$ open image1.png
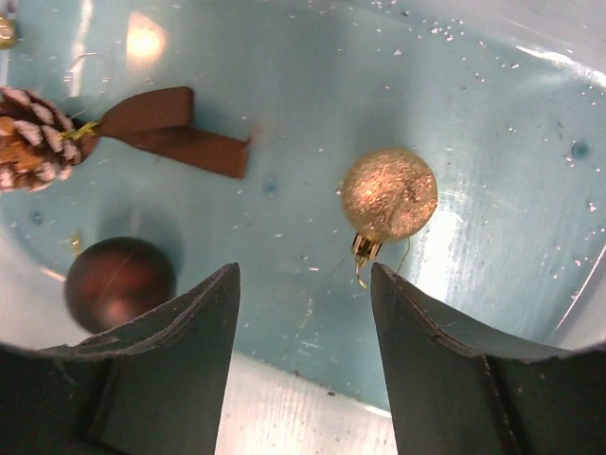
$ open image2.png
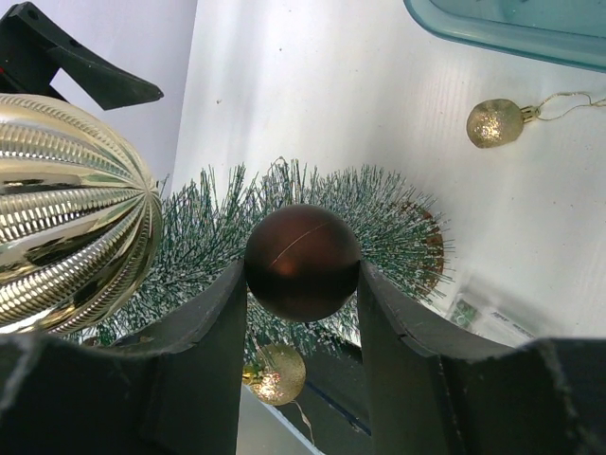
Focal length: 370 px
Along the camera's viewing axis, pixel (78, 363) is 4.1 cm out.
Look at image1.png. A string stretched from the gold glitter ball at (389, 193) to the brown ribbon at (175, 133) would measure 9.7 cm.
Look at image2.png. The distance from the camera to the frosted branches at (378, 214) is 26.1 cm.
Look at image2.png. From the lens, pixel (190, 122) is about 70.9 cm away.
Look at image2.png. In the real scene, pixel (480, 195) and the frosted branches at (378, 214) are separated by 9.7 cm, point to point.
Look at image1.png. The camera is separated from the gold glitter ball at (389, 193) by 13.9 cm.
